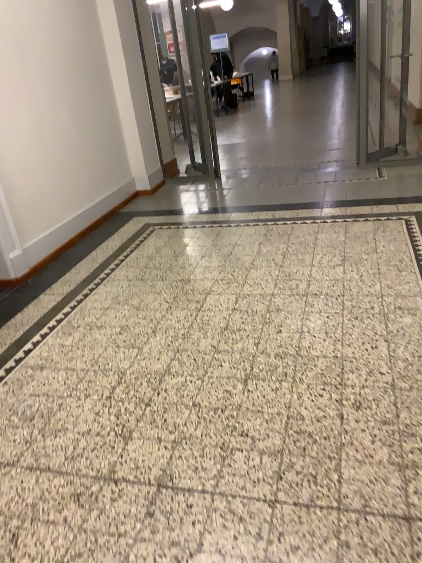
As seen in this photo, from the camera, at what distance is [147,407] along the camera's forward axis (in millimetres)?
2002

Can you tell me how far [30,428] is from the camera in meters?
1.98

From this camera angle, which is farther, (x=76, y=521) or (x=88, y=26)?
(x=88, y=26)

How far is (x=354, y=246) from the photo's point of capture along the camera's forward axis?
327 cm

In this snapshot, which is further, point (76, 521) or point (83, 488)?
point (83, 488)

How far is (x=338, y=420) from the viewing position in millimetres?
1785

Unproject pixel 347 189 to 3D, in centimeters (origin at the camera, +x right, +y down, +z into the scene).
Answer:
(130, -82, 443)

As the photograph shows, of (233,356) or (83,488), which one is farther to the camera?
(233,356)

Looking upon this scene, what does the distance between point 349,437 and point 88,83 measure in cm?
403

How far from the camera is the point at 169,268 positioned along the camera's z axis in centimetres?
332

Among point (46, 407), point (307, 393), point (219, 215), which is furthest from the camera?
point (219, 215)

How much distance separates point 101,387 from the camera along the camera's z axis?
2172mm

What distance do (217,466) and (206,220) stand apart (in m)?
2.84

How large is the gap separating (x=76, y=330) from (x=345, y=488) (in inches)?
68.0

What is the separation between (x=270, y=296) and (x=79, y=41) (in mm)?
3200

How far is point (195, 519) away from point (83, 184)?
3484 millimetres

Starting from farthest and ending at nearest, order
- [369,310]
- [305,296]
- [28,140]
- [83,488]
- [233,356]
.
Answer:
[28,140]
[305,296]
[369,310]
[233,356]
[83,488]

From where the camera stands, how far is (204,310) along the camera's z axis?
107 inches

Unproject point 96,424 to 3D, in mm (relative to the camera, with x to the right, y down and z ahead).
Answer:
(-470, 618, 1938)

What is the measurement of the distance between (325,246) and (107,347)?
1718mm

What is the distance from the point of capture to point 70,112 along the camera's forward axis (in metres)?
4.15

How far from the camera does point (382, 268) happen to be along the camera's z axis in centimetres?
290

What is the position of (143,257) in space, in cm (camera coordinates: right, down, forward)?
(-51, -14, 357)
